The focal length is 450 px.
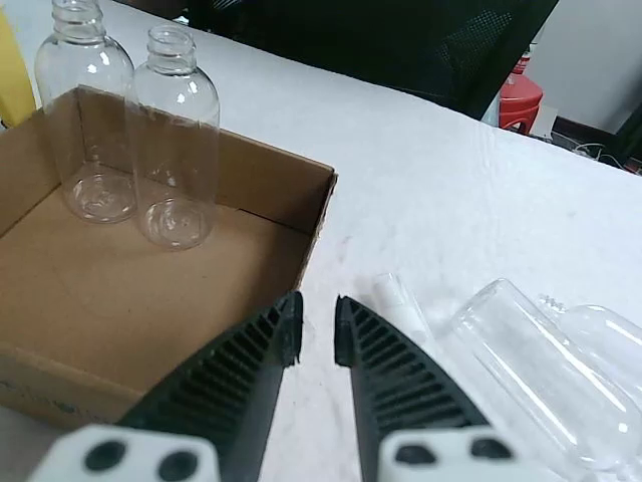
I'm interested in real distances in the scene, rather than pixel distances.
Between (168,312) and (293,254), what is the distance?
80mm

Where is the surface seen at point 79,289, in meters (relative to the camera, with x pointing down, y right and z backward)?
(0.025, -0.130, -0.234)

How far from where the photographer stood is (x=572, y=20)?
1905 mm

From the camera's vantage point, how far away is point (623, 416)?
0.248m

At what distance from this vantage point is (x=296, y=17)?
558mm

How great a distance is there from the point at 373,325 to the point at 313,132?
0.890ft

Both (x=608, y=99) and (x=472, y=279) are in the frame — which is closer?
(x=472, y=279)

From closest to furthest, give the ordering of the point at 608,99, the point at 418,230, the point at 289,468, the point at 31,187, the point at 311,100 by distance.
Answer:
the point at 289,468 < the point at 31,187 < the point at 418,230 < the point at 311,100 < the point at 608,99

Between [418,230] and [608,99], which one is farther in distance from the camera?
[608,99]

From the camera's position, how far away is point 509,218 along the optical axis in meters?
0.351

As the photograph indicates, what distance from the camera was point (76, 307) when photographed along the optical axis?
227 mm

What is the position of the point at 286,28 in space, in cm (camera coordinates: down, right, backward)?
(-26.8, -5.8, -57.2)

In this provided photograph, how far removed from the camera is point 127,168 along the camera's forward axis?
0.257m

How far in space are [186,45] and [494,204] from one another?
256mm

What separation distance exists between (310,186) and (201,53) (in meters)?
0.225

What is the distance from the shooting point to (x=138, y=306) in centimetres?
23.5

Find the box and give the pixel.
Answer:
[319, 206]

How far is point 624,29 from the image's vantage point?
189.0cm
